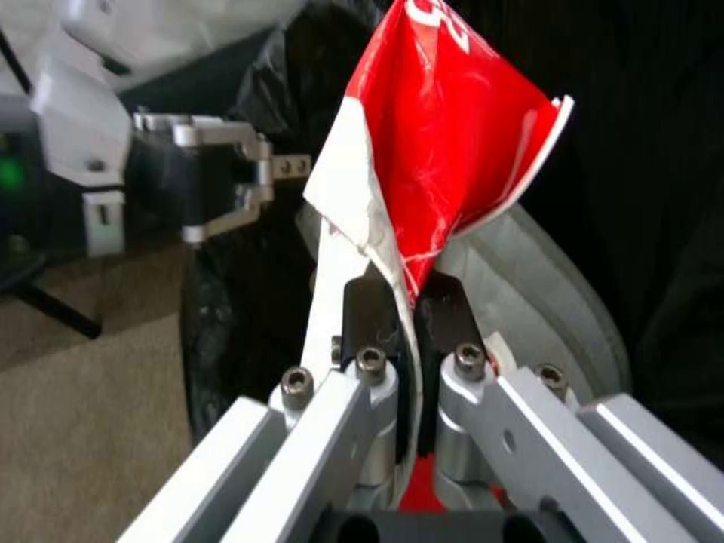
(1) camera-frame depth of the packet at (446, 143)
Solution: about 4.4 inches
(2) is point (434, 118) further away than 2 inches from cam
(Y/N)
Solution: Y
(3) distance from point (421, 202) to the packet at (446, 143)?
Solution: about 0.6 inches
